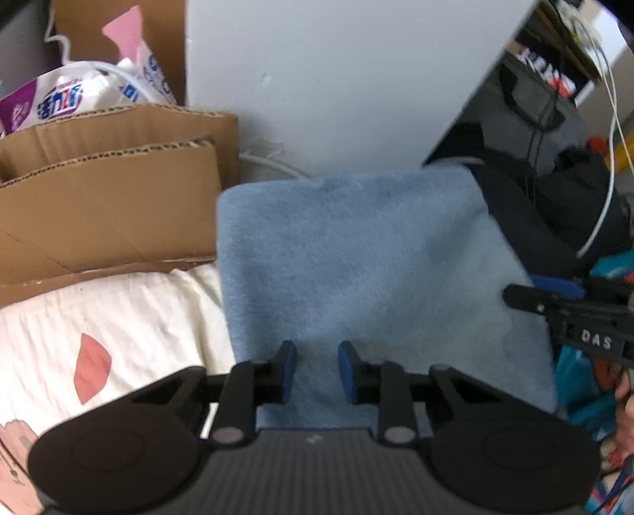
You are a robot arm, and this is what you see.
[INFO] the spot at (396, 312) distance to camera (inches): 6.8
[INFO] the spot at (176, 306) distance to camera (inches): 11.1
[INFO] the spot at (317, 187) distance to camera (inches): 7.2
[INFO] the spot at (523, 142) distance to camera (inches): 16.5
[INFO] the spot at (338, 401) distance to camera (inches): 5.7
[INFO] the spot at (134, 80) distance to camera (inches): 6.1
[INFO] depth to the spot at (145, 223) (inches): 8.5
